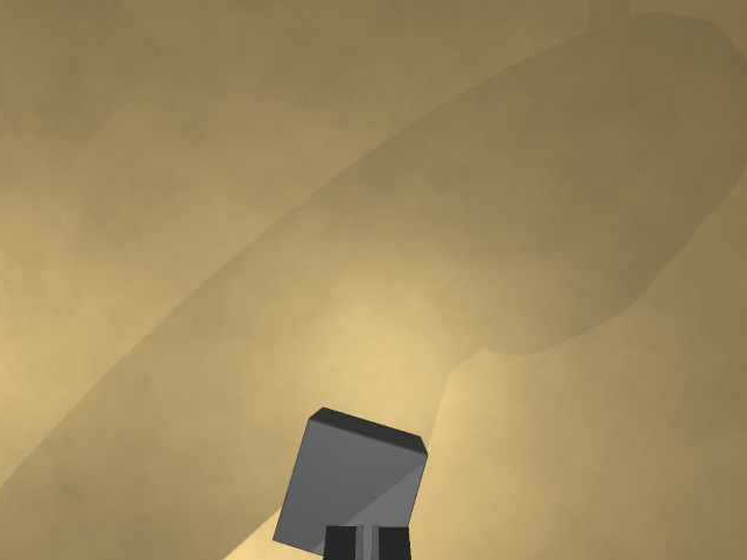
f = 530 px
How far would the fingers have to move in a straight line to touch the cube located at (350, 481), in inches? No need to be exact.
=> 3 in in a straight line.
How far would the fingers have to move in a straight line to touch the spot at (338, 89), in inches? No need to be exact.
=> 9 in in a straight line.
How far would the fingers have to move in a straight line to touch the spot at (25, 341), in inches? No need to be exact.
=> 9 in in a straight line.
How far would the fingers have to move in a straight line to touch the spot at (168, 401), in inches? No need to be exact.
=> 6 in in a straight line.
